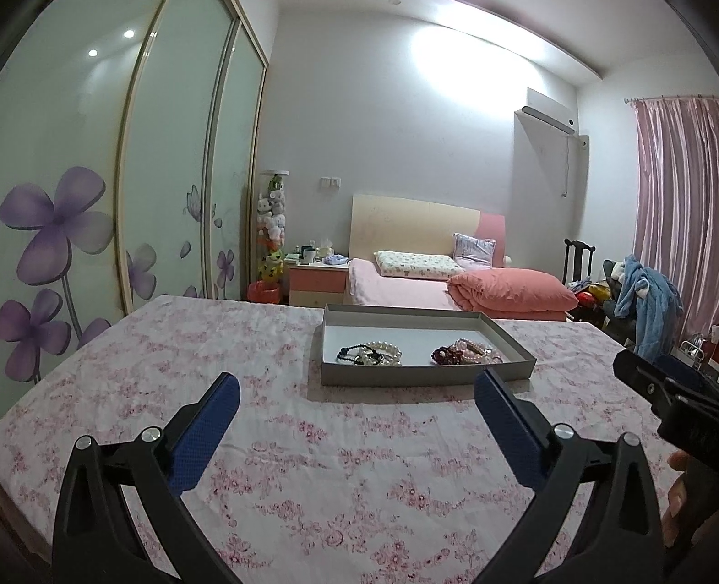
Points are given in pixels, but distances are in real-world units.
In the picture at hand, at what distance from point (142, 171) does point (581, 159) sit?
4.01m

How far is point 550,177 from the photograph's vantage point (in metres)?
2.43

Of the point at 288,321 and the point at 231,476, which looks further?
the point at 288,321

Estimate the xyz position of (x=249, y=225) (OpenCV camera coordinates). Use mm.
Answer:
(-959, -584, 2290)

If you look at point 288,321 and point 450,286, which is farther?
point 450,286

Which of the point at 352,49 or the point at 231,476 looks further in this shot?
the point at 352,49

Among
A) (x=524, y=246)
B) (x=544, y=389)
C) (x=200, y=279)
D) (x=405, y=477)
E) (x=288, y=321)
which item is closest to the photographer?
(x=405, y=477)

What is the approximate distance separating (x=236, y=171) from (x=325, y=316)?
187.3cm

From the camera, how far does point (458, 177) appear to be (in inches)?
93.29

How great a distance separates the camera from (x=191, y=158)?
117.8 centimetres

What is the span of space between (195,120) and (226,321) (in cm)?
130.1

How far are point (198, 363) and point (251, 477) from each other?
0.21 meters

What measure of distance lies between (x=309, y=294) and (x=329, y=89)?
6.032 ft

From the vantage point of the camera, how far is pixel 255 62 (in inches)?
63.07

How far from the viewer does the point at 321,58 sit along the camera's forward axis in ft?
6.32

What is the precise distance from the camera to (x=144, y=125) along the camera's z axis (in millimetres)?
708

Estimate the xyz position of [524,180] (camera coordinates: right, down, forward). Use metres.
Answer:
(1.722, -1.158, 2.419)

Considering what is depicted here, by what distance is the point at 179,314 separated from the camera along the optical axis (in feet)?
1.59

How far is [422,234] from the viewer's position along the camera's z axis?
2.41 metres

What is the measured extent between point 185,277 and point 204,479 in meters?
1.40

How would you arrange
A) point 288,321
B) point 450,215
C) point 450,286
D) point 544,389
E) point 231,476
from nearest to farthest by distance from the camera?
point 231,476, point 544,389, point 288,321, point 450,286, point 450,215

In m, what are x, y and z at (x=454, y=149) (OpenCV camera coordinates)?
(0.892, -1.326, 2.291)

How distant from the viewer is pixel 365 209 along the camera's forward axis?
233.2cm
